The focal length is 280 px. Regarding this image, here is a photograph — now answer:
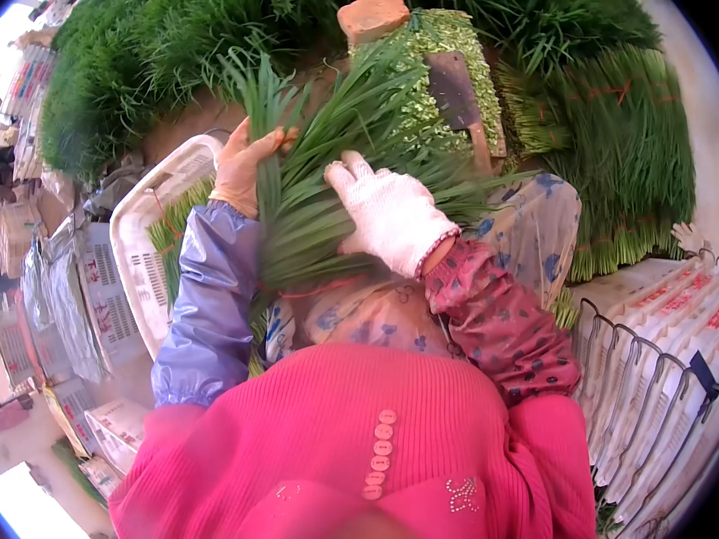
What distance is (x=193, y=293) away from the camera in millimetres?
272

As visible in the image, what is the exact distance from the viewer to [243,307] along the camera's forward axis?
0.315m

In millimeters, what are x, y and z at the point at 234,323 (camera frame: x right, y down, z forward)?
(-145, 63, 294)

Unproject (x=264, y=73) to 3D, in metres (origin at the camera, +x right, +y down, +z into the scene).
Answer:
(-0.120, -0.256, 0.277)

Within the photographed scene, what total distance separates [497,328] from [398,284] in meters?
0.132

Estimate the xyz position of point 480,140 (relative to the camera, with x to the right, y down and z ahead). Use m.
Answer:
(0.241, -0.250, 0.463)

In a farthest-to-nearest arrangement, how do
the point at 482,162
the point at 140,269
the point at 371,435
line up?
the point at 140,269, the point at 482,162, the point at 371,435

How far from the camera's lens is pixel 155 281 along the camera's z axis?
68.5 cm

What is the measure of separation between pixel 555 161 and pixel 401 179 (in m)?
0.764

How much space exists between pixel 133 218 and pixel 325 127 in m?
0.735

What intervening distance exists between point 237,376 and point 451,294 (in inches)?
9.31

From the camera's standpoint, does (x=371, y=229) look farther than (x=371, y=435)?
Yes

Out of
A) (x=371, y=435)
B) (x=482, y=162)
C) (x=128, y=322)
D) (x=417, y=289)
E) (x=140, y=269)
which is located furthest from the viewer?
(x=128, y=322)

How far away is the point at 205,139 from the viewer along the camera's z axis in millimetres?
486

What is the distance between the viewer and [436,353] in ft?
0.888

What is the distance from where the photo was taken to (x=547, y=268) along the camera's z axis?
33.8 cm

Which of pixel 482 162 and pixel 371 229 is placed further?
pixel 482 162

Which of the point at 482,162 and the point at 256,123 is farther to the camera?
the point at 482,162

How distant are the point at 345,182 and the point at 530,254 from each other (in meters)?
0.281

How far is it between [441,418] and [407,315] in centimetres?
12.8

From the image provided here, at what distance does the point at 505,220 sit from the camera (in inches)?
14.11

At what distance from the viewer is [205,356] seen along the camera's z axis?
24.2 centimetres

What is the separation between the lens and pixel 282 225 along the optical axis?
319mm
